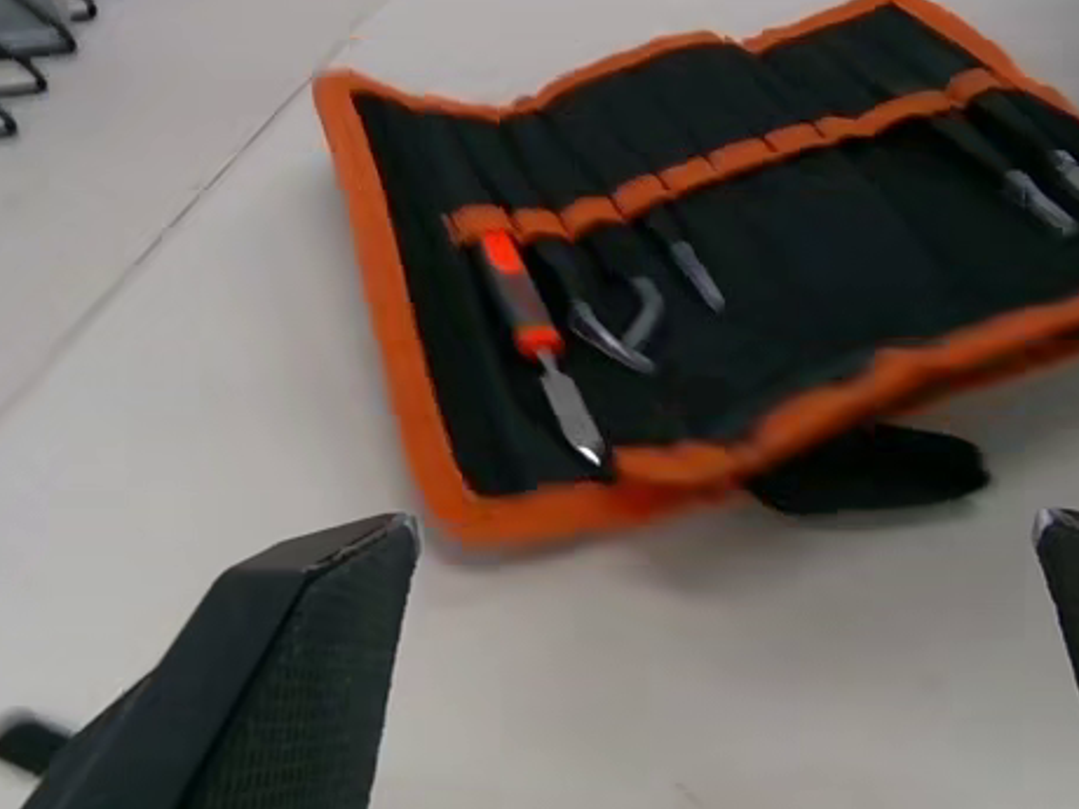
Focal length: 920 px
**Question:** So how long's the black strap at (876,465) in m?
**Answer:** 0.05 meters

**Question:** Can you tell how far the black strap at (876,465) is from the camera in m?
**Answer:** 0.18 meters

